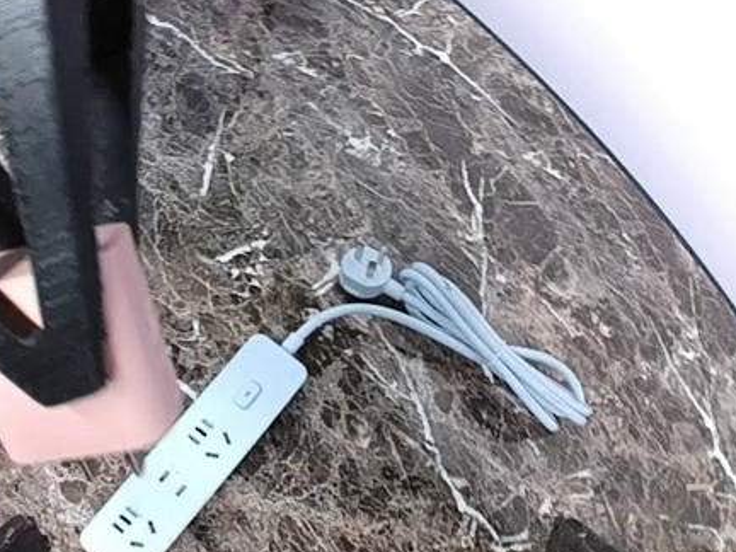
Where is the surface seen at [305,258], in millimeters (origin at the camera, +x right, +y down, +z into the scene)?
(-46, -13, 426)

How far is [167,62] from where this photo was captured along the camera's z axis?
18.27 inches

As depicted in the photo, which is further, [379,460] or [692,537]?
[692,537]

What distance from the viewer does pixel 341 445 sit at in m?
0.377

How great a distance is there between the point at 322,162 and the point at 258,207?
0.231ft

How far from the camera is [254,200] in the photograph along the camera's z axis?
433 mm

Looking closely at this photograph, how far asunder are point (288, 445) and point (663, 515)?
1.064 ft

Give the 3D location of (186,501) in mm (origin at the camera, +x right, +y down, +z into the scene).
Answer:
(-102, 131, 307)

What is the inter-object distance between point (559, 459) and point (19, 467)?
0.381 metres

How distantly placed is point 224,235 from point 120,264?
313 mm

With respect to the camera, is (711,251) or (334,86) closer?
(334,86)

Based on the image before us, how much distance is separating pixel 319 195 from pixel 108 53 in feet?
1.126

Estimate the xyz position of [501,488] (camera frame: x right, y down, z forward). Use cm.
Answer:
(9.9, 15.2, 39.7)

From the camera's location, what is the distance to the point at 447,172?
1.637 ft

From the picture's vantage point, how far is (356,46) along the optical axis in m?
0.535

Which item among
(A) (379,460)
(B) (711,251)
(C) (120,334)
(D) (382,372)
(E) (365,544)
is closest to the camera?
(C) (120,334)

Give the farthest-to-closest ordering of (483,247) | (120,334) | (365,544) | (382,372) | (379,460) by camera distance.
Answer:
1. (483,247)
2. (382,372)
3. (379,460)
4. (365,544)
5. (120,334)

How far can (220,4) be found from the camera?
512 millimetres

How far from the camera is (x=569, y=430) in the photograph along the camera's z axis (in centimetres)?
43.3

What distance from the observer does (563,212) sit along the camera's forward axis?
1.718 feet

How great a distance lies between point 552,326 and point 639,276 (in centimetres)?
12.7

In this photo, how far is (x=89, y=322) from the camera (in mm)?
91
